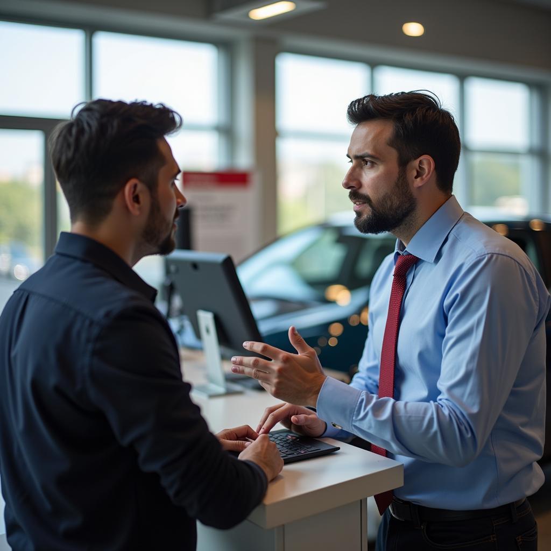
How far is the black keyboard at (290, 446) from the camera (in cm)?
166.4
